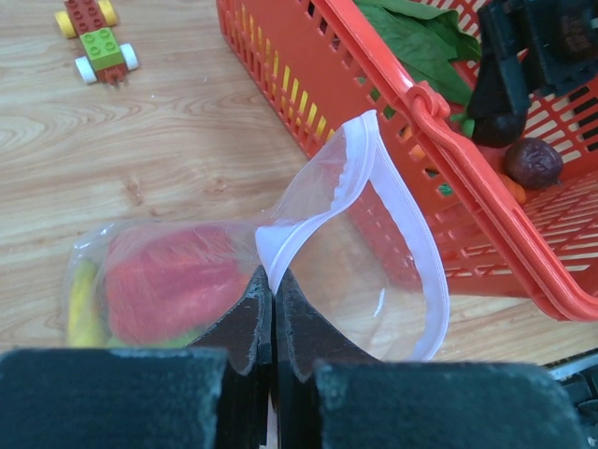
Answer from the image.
the basket at (483, 192) depth value (m): 0.220
the point at (302, 311) / the basket at (483, 192) distance (m): 0.158
farthest of the point at (35, 231) and the point at (316, 44): point at (35, 231)
